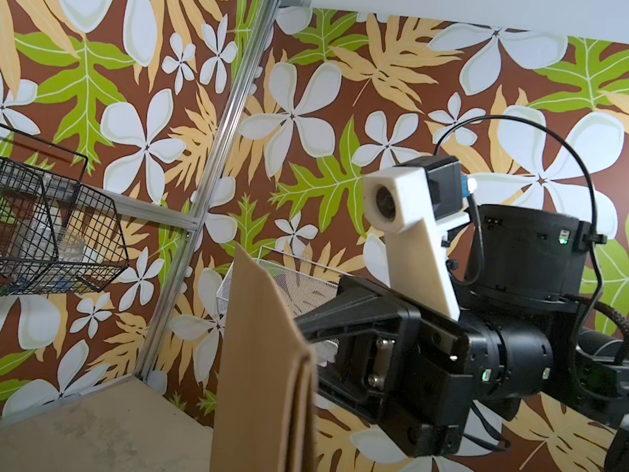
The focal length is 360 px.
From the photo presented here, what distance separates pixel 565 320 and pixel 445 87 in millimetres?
569

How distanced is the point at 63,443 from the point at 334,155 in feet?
2.312

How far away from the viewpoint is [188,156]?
769 millimetres

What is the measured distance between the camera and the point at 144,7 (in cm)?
54.3

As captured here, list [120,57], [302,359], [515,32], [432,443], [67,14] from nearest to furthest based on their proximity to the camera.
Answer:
[302,359], [432,443], [67,14], [120,57], [515,32]

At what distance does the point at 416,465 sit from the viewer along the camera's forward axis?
0.687m

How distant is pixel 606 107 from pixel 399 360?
0.684 metres

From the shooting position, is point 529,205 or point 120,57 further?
point 529,205

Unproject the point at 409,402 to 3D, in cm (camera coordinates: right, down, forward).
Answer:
(5.1, 8.7, 20.5)

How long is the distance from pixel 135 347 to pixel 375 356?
0.775m

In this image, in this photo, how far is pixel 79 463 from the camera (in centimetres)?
49.5

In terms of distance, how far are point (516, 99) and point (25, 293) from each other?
0.821 m

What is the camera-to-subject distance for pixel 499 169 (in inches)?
27.56

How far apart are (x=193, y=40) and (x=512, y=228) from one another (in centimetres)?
64.8

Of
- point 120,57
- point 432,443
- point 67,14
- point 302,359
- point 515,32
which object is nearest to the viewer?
point 302,359

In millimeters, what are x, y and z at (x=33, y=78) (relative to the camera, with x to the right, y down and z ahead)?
(-365, -191, 418)

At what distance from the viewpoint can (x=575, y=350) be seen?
0.272 m

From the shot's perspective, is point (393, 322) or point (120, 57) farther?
point (120, 57)

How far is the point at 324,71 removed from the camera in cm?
81.4

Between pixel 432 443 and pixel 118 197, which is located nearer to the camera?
pixel 432 443

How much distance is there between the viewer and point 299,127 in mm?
816

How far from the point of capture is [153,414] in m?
0.687

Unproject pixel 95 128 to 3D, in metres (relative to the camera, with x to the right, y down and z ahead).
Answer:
(-0.348, -0.160, 0.523)
